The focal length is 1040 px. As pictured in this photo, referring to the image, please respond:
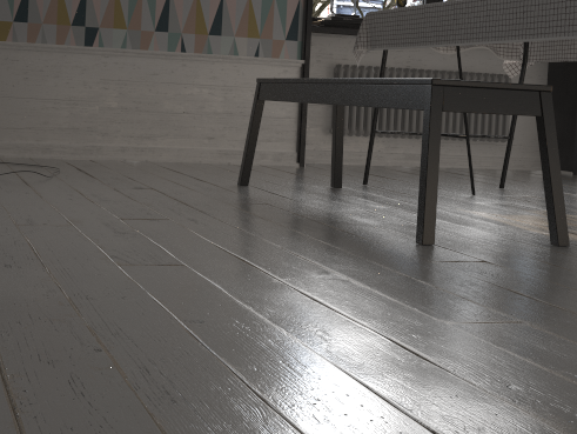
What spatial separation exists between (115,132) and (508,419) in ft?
14.3

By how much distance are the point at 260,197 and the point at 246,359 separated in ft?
8.05

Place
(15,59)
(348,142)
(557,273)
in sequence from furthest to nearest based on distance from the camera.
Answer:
(348,142) → (15,59) → (557,273)

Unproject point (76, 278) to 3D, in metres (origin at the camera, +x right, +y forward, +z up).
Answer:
(-0.43, 2.09, -0.12)

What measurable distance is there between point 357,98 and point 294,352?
1871mm

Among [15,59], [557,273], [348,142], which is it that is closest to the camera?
[557,273]

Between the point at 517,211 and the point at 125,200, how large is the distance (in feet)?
4.88

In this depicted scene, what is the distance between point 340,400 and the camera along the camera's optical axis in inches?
54.0

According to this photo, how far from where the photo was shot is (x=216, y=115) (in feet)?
18.6

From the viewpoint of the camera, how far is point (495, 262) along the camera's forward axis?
8.68 feet

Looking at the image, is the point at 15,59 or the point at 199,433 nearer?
the point at 199,433

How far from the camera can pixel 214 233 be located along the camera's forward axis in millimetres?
2877

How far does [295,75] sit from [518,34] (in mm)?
2390

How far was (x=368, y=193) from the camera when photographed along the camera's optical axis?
438 centimetres

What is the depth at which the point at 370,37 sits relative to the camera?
183 inches

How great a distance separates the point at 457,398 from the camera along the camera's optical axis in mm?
1415

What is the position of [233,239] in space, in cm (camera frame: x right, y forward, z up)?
(-15, 278, -6)

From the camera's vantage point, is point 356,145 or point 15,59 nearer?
point 15,59

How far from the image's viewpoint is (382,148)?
6.36 m

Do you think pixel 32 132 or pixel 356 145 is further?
pixel 356 145

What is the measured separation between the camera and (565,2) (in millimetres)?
3281

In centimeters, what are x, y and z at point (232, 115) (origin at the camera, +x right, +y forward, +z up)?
(-31, 569, 56)

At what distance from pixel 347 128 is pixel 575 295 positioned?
396 cm
